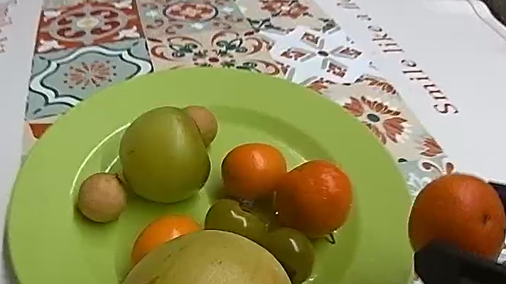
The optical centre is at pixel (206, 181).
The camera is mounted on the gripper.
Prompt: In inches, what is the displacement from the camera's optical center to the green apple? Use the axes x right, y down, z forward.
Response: (-0.8, -0.7, 8.3)

